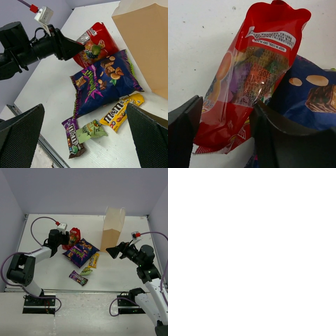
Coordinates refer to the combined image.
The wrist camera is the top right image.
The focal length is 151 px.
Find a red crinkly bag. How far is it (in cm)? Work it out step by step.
Pixel: (256, 64)
Edge pixels: (210, 153), (287, 4)
Size in the image = √((287 − 210)² + (153 − 4)²) = 168 px
Physical size ≈ 15.2 cm
Depth = focal length × physical size / size in the image = 151 × 15.2 / 168 = 13.7 cm
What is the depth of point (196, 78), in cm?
25.0
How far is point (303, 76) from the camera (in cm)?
20.3
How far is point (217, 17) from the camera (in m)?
0.28
